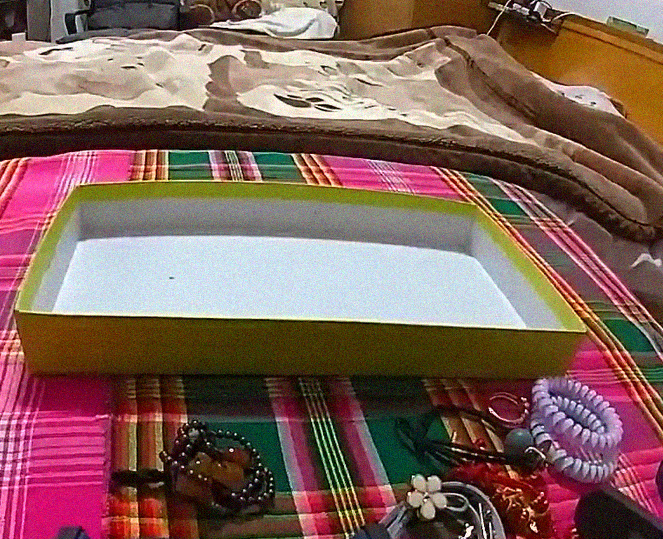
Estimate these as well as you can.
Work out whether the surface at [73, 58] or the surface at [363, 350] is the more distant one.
The surface at [73, 58].
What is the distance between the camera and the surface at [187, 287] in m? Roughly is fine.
0.28 m.
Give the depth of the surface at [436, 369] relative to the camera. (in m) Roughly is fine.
0.25 m.
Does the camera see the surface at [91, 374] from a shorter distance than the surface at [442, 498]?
No.
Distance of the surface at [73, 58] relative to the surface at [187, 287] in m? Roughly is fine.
1.26 m.
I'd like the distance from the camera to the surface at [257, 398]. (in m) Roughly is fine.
0.22 m.
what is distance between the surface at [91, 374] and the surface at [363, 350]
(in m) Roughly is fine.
0.12 m.
